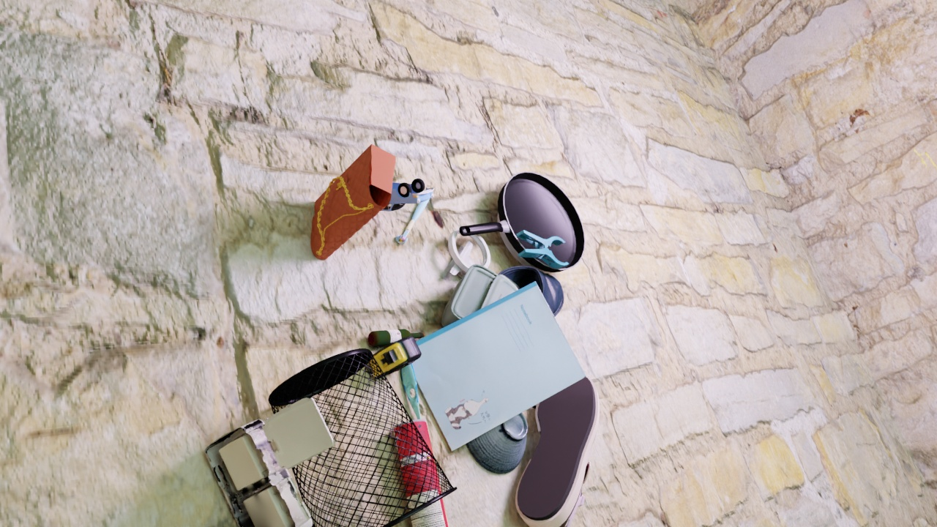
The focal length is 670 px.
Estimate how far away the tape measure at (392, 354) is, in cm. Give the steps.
Edge pixels: (371, 368), (418, 346)
Physical span across the line of sight ≈ 7.8 cm
Span in the image = sqrt((418 - 371)^2 + (368 - 346)^2) = 52 px
Distance from the camera = focal length * physical span / span in the image = 670 * 7.8 / 52 = 100.5 cm
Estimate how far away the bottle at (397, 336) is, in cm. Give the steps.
Edge pixels: (367, 339), (423, 336)
Physical span across the line of sight ≈ 9.0 cm
Span in the image = sqrt((423 - 367)^2 + (339 - 336)^2) = 56 px
Distance from the camera = focal length * physical span / span in the image = 670 * 9.0 / 56 = 107.7 cm
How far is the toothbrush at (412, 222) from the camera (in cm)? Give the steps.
Edge pixels: (425, 200), (398, 243)
Physical span across the line of sight ≈ 9.4 cm
Span in the image = sqrt((425 - 398)^2 + (243 - 200)^2) = 51 px
Distance from the camera = focal length * physical span / span in the image = 670 * 9.4 / 51 = 123.5 cm
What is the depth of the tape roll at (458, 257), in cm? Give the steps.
Edge pixels: (448, 251), (489, 251)
Physical span across the line of sight ≈ 7.7 cm
Span in the image = 489 - 448 = 41 px
Distance from the camera = focal length * physical span / span in the image = 670 * 7.7 / 41 = 125.8 cm
